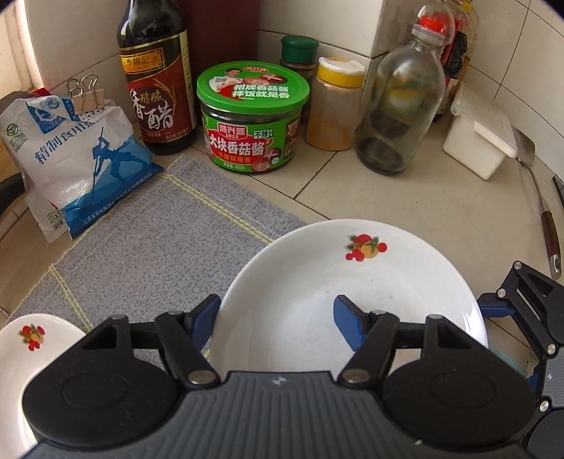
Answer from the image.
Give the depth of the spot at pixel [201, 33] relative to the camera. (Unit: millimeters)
About 194 mm.

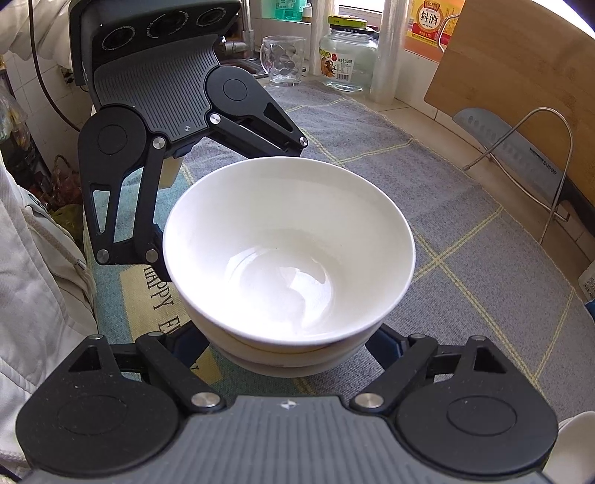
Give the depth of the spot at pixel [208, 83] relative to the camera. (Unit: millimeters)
About 144 mm.

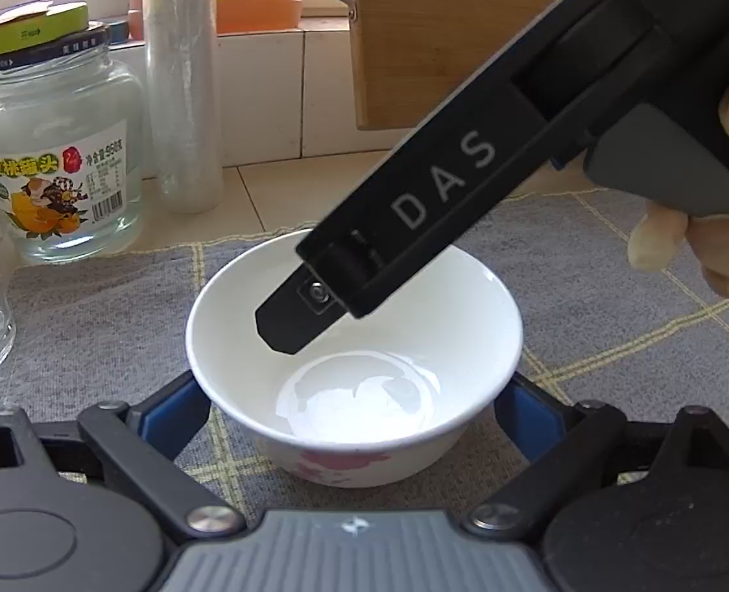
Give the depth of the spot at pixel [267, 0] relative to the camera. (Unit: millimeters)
About 305 mm.

